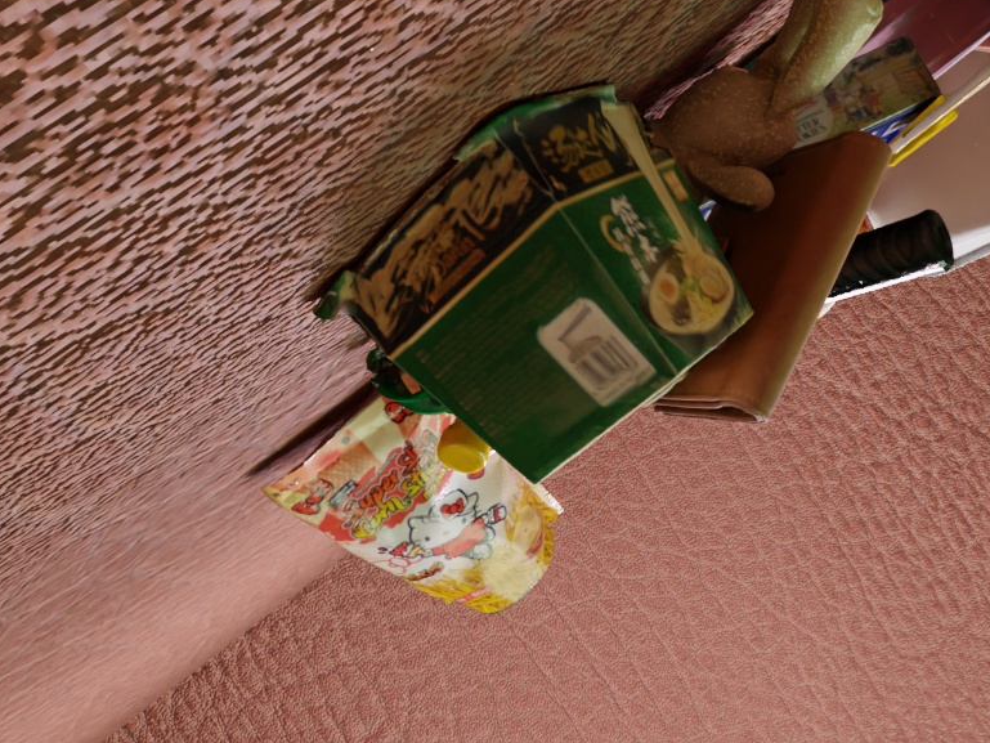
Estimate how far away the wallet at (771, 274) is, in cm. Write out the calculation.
Edge pixels: (835, 137), (702, 417)
Real size ≈ 13.8 cm
Apparent size = √((835 − 702)² + (417 − 137)²) = 310 px
Focal length ≈ 1180 px
Distance = focal length × real size ÷ apparent size = 1180 × 13.8 ÷ 310 = 52.5 cm
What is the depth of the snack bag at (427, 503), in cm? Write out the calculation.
Edge pixels: (329, 438), (540, 577)
Real size ≈ 16.2 cm
Apparent size = √((540 − 329)² + (577 − 438)²) = 253 px
Distance = focal length × real size ÷ apparent size = 1180 × 16.2 ÷ 253 = 75.6 cm
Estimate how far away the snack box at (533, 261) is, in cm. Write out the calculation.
Edge pixels: (666, 152), (424, 394)
Real size ≈ 12.8 cm
Apparent size = √((666 − 424)² + (394 − 152)²) = 342 px
Distance = focal length × real size ÷ apparent size = 1180 × 12.8 ÷ 342 = 44.2 cm
